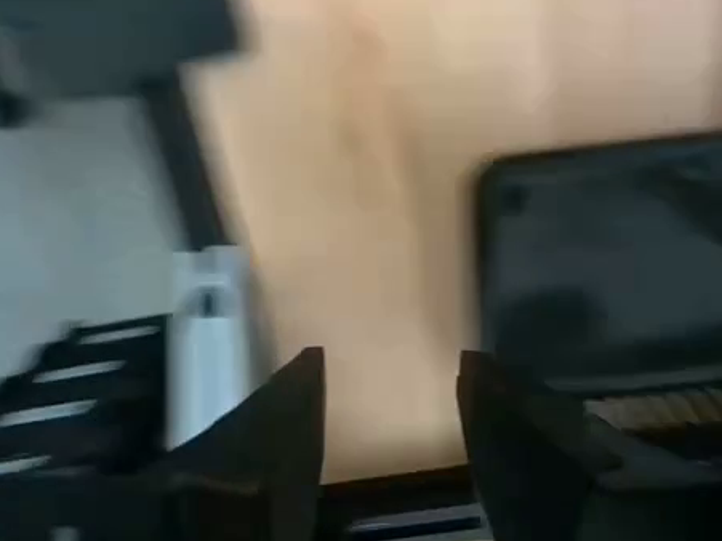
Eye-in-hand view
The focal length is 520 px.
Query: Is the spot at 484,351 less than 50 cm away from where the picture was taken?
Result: yes
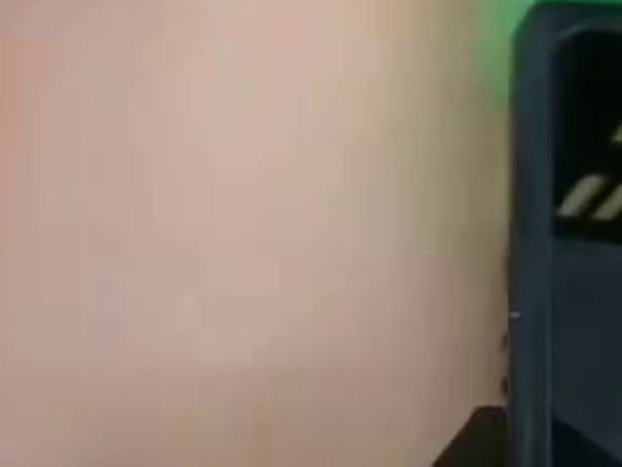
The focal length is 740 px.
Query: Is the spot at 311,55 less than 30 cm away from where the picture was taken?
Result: yes
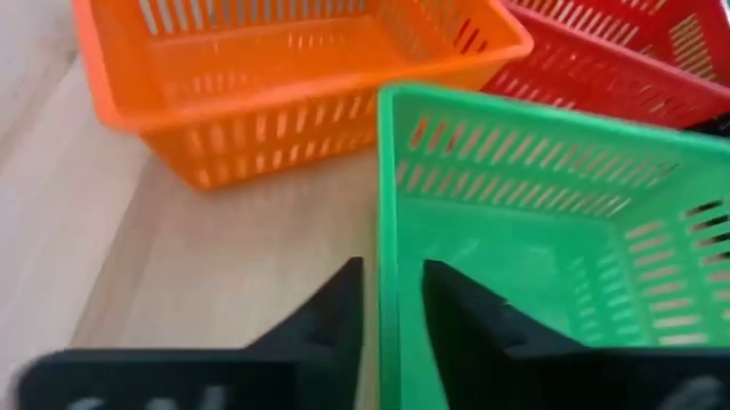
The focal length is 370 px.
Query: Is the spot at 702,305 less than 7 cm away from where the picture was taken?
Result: no
